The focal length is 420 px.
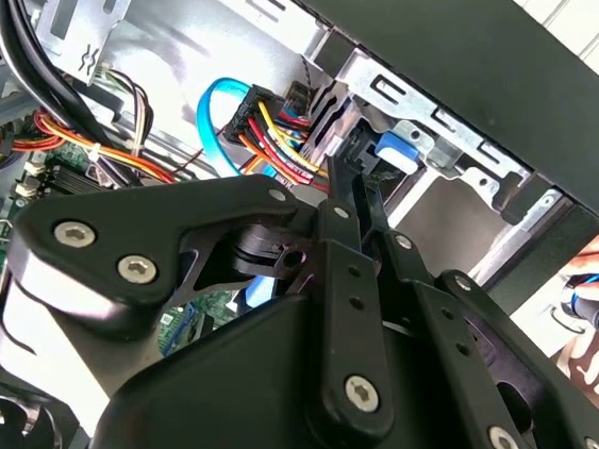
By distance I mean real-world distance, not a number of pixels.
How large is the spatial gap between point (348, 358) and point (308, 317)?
1.6cm

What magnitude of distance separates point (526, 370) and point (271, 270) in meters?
0.07

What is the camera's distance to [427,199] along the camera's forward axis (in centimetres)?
28.3

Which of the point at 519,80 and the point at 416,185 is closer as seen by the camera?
the point at 519,80

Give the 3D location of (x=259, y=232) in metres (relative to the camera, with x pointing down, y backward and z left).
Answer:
(0.002, -0.108, 0.010)

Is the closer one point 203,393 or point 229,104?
point 203,393

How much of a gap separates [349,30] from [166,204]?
0.261 feet

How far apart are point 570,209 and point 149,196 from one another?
0.15 metres

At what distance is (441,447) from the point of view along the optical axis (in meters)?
0.07

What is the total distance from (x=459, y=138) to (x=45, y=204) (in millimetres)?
129

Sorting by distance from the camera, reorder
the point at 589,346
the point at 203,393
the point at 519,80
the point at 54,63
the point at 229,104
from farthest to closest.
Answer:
1. the point at 589,346
2. the point at 229,104
3. the point at 54,63
4. the point at 519,80
5. the point at 203,393

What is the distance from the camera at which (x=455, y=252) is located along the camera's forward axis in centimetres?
22.0

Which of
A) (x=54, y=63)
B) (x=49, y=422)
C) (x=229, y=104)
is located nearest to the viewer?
(x=54, y=63)

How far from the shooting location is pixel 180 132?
0.32 metres

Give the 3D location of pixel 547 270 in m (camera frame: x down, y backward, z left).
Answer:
(0.019, -0.171, -0.103)

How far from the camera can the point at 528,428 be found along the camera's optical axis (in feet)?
0.29

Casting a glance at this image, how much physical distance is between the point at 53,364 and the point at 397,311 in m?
0.07

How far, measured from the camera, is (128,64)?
29.5 cm

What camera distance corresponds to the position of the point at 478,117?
13.9 cm

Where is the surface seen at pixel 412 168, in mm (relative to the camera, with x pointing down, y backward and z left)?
(-22, -160, -43)

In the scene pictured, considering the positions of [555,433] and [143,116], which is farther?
[143,116]

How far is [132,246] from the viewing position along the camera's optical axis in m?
0.07

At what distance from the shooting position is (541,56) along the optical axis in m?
0.13
